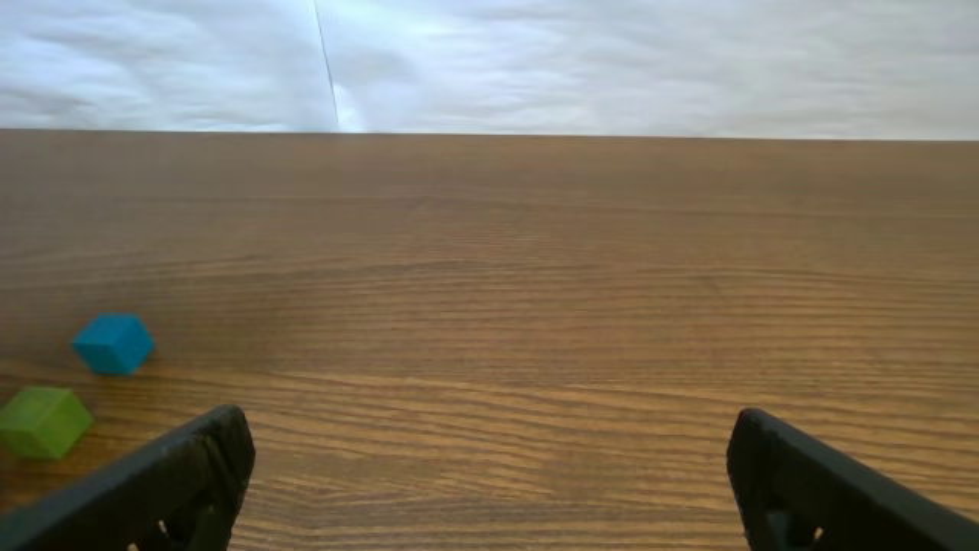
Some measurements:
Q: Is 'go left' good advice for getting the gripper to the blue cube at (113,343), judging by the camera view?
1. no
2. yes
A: 2
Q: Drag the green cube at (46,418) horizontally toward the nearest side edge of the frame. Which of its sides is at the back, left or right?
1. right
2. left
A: 1
